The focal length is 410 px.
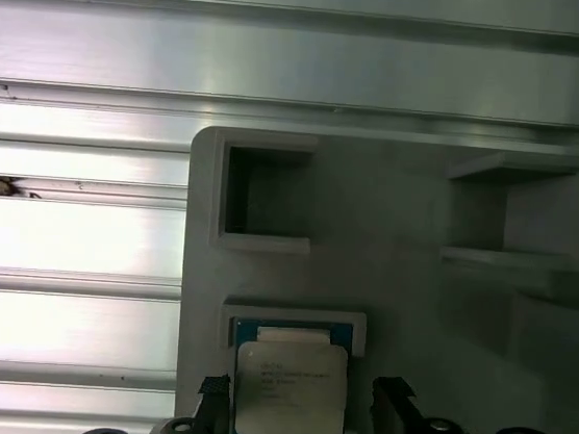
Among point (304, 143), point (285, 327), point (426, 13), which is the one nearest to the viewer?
point (304, 143)

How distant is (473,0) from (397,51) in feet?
0.132

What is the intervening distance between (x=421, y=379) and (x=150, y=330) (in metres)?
0.119

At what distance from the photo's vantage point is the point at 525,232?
0.164 metres

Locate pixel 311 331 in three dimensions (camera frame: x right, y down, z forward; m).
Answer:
(0.009, 0.045, 0.159)

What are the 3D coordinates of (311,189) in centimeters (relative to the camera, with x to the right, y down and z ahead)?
(0.9, -1.1, 17.3)

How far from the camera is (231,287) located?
171 mm

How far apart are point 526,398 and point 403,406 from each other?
9.3cm

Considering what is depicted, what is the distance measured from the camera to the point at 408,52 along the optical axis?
181 millimetres

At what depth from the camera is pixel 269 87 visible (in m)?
0.178

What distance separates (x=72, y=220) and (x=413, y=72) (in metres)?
0.160

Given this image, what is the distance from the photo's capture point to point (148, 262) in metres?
0.175

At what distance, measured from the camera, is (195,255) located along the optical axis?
17.0 cm

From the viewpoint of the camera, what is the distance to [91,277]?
6.85 inches

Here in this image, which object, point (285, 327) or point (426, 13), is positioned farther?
point (426, 13)

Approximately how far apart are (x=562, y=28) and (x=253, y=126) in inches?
5.61

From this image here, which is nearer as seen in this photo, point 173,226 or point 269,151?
point 269,151

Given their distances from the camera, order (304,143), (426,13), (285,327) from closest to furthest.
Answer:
1. (304,143)
2. (285,327)
3. (426,13)

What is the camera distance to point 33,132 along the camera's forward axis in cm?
17.2

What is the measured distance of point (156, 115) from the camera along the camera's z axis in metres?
0.175

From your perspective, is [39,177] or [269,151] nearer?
[269,151]

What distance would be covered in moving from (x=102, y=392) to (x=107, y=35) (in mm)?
154

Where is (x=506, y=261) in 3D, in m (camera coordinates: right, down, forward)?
(0.073, 0.015, 0.140)
